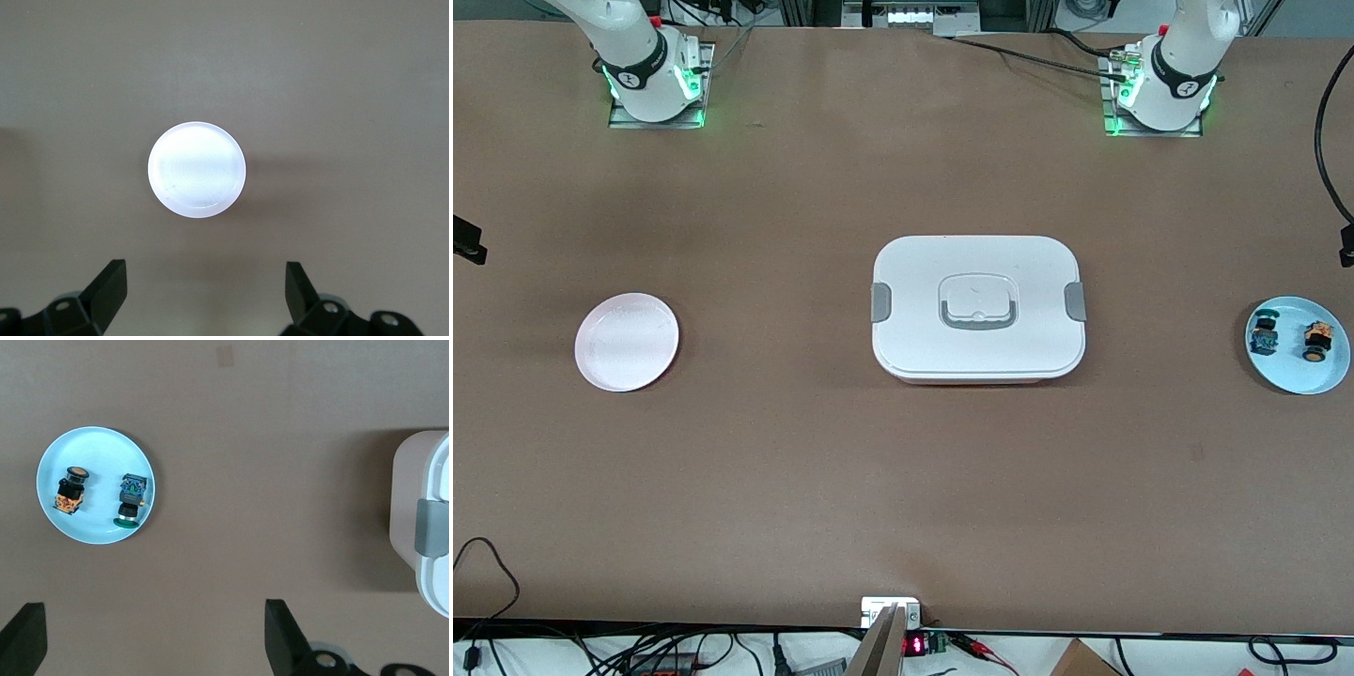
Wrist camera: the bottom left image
how far is the box at (x=446, y=520) off the gripper centerline, left or right, in cm? Number only. Count right as positive.
30.3
how far is the orange switch at (x=71, y=493) off the gripper centerline, left or right, in cm? Number only. Positive means right.
-15.6
By how much should the gripper move forward to bring its tips level with the orange switch at (x=71, y=493), in cm? Number only.
39.4
